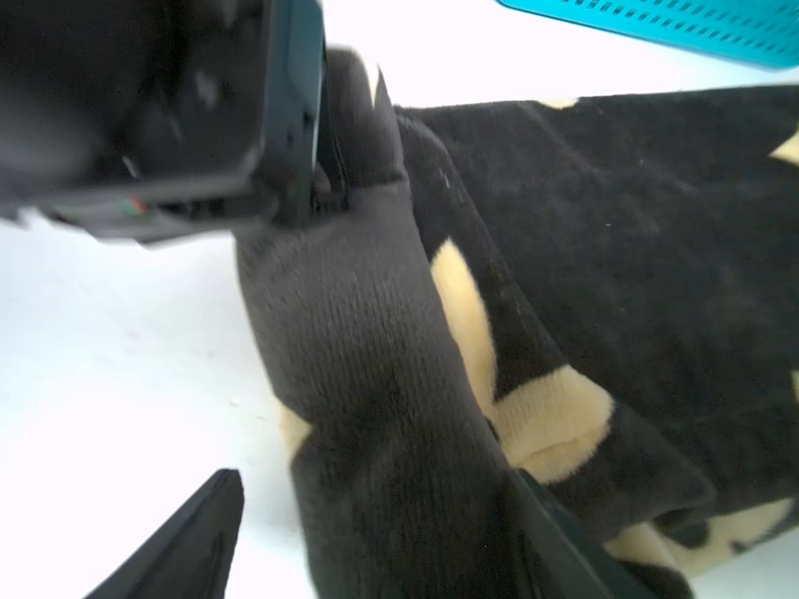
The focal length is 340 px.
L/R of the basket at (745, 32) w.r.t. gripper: right
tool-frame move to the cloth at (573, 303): right: 106 mm, up: 3 mm, forward: 95 mm
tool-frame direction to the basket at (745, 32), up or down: up
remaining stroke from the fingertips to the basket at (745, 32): 261 mm
